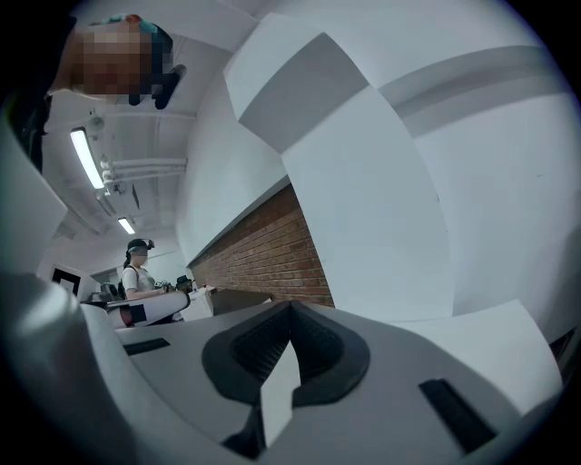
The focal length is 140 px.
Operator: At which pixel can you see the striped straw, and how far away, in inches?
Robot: I can't tell, because I don't see any striped straw.
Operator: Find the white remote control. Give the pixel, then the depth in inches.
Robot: I can't answer that: there isn't a white remote control in the photo.
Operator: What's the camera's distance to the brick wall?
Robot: Its depth is about 37.7 inches.
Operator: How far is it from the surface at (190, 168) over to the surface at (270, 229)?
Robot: I'd say 64.5 inches.
